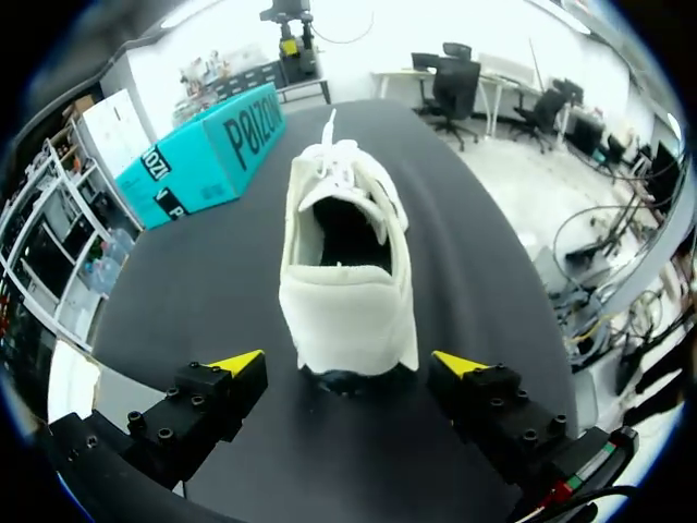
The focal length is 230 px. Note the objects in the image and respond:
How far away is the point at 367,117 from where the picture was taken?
0.526m

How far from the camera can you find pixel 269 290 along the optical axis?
0.224 metres

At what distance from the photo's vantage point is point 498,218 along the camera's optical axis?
0.788 feet

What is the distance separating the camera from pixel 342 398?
0.152 meters

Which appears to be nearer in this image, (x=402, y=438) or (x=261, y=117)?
(x=402, y=438)

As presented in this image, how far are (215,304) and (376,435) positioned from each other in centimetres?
20.8

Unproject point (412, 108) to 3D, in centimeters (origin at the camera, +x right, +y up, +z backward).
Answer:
(82.7, 214.5, -246.7)

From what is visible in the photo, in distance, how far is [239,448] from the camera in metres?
0.129

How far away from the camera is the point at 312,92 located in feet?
7.407

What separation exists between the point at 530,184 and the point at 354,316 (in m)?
2.241

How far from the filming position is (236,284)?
23.5 cm

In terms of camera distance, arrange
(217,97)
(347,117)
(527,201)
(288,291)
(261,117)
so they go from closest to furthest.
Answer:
(288,291) → (261,117) → (347,117) → (527,201) → (217,97)

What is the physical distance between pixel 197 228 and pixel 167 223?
0.140m

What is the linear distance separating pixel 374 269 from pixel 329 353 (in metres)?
0.044

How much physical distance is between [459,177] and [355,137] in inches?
9.71

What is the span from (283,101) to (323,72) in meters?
0.661

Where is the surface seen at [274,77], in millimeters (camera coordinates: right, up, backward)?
(-838, 2111, -1796)

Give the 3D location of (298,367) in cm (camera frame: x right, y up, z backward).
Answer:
(-4.2, -8.1, -17.1)

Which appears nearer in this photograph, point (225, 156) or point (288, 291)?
point (288, 291)

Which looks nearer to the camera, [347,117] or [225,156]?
[225,156]

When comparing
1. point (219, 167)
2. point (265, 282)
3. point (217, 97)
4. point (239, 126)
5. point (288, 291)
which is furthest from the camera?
point (217, 97)

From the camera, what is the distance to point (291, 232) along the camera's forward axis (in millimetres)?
137

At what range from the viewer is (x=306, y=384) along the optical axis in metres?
0.162
